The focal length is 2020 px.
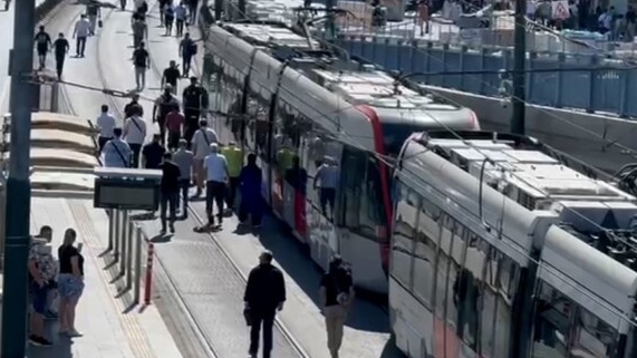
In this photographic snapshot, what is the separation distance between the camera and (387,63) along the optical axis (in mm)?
44617

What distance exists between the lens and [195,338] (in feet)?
79.2

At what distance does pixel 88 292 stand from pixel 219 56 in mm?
13437

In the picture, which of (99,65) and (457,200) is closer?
(457,200)

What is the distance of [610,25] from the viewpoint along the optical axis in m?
54.0

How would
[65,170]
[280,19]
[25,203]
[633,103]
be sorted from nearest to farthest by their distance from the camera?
[25,203] < [65,170] < [633,103] < [280,19]

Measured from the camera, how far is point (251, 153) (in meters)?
34.6

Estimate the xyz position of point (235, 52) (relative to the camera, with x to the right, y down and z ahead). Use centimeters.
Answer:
(-150, -229, 3670)

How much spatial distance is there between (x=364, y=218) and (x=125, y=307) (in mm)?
3262

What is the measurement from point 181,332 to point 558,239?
8385 mm

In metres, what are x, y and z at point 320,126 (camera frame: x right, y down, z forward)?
(0.03, -0.73, 28.23)

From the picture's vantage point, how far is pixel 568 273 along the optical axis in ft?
54.3

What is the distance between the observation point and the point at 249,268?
95.2 feet

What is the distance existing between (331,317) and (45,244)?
133 inches

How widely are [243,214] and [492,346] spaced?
13798 mm

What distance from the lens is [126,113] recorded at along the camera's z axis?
1454 inches

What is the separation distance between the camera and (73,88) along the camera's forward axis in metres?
51.6

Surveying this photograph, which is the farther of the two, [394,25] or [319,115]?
[394,25]

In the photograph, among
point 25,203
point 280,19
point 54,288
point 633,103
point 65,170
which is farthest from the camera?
point 280,19

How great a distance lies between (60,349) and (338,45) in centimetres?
2362

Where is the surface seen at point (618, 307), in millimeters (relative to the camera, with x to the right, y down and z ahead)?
(2267, 969, 15219)

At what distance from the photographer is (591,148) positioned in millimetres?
34374
